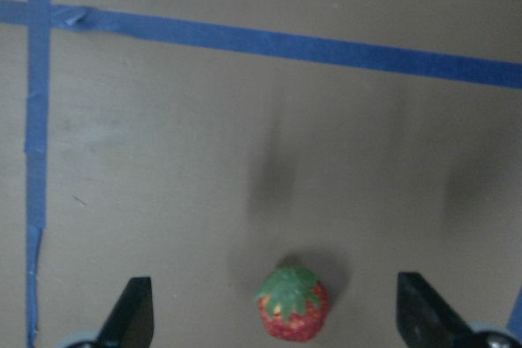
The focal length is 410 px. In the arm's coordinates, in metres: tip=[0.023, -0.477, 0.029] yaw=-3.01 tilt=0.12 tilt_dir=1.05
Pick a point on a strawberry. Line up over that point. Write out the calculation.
Strawberry: pixel (291, 299)
Going straight down, the gripper lands at: (272, 246)
Gap right in the picture ~ 0.008 m
Gap up in the picture ~ -0.013 m
Picture right, in the arm's axes = (cos(yaw), sin(yaw)) = (cos(-3.01), sin(-3.01)) = (-0.991, -0.131)
Picture up, in the arm's axes = (-sin(yaw), cos(yaw)) = (0.131, -0.991)
Move = gap right * picture right + gap up * picture up = 0.008 * (-0.991, -0.131) + (-0.013) * (0.131, -0.991) = (-0.010, 0.012) m
New position = tip + move = (0.023, -0.477) + (-0.010, 0.012) = (0.013, -0.465) m
Distance to move = sqrt((-0.010)**2 + 0.012**2) = 0.016 m
Lined up to begin with (within 0.02 m)? 0.016 < 0.02, so yes
